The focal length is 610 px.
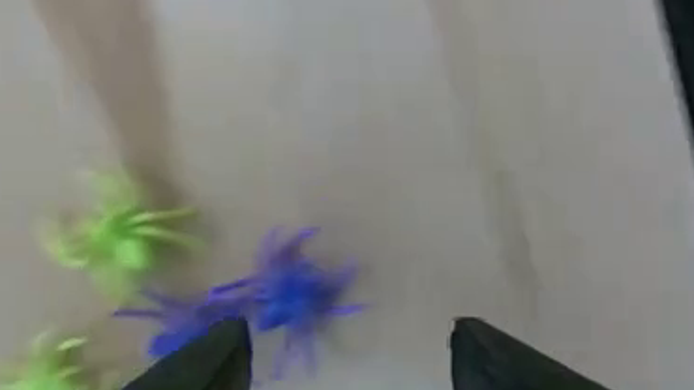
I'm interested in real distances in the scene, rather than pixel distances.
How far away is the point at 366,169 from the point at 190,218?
40 mm

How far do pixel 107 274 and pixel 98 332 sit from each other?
0.043 feet

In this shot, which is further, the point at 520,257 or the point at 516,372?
the point at 520,257

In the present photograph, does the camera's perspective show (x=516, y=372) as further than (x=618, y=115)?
No

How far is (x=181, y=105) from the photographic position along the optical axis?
13.1cm

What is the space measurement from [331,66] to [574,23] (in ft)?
0.180

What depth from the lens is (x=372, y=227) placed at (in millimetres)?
136

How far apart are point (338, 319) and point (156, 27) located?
0.245 feet

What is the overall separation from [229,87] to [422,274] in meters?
0.059

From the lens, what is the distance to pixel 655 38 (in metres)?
0.143

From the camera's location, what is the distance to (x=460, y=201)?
0.138 m

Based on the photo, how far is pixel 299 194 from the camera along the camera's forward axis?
13.4cm

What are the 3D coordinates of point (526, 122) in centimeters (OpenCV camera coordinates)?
(3.9, -1.6, 14.0)

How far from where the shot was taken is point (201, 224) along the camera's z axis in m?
0.131

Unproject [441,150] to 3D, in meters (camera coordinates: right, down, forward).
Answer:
(0.021, -0.009, 0.138)

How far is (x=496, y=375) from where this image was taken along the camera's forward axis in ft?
0.282

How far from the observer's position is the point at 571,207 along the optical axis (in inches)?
5.57

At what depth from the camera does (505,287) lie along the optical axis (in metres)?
0.140

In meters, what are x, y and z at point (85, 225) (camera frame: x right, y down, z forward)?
(-0.057, 0.007, 0.128)

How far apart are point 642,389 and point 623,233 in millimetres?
37

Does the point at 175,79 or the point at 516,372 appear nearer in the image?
the point at 516,372
